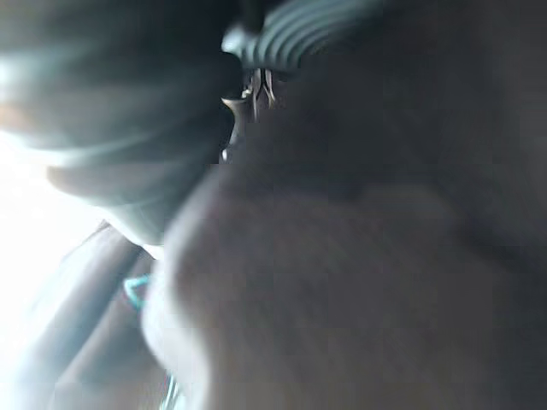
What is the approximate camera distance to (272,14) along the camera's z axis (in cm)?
10.3

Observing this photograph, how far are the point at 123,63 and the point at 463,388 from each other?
0.108 metres

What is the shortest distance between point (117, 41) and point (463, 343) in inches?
4.23

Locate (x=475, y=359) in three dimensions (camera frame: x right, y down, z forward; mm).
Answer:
(56, 38, 68)

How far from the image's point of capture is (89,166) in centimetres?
6.4

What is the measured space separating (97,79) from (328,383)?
0.286 ft

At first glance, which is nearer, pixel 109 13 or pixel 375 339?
pixel 109 13

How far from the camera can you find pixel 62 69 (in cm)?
4.6

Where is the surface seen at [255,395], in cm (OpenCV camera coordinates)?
(-0.3, 4.9, 7.0)

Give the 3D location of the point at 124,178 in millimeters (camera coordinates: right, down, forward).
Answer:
(-36, -9, 66)

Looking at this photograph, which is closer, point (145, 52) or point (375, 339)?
point (145, 52)

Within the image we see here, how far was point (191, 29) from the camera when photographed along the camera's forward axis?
0.059 meters

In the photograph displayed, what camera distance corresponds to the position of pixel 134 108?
5.7 cm

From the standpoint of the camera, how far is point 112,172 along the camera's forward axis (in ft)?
0.214

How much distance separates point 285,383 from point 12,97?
0.088 meters

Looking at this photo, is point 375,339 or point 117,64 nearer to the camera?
point 117,64

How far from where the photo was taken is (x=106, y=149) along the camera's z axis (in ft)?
0.198

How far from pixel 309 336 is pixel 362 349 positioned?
0.57 inches

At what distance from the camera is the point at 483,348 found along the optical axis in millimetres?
69

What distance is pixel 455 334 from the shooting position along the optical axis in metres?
0.071
